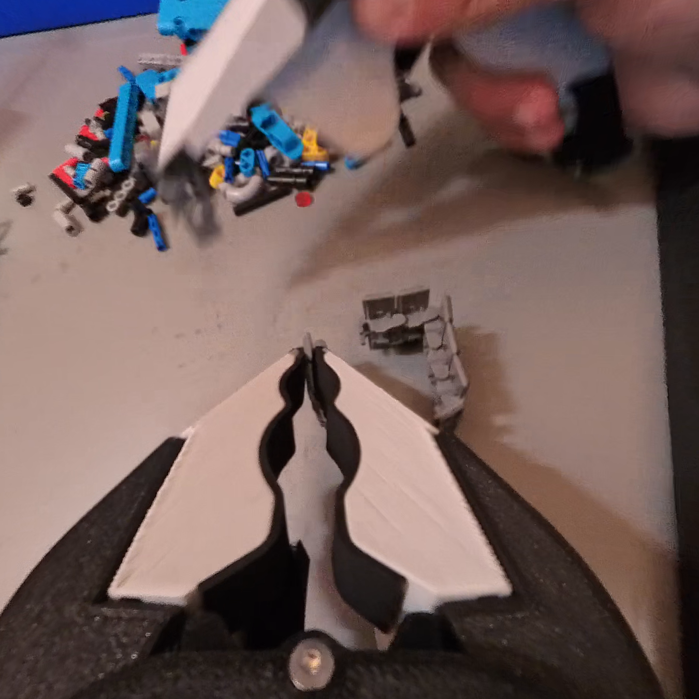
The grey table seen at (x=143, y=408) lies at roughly 18.1 cm from the camera.
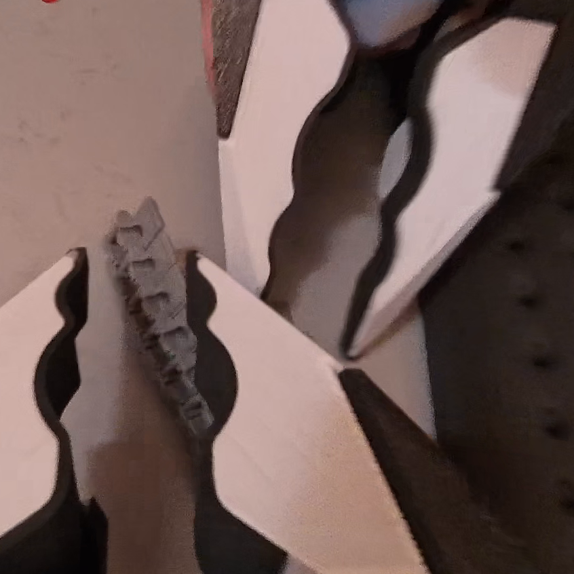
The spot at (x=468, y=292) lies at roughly 21.0 cm from the camera.
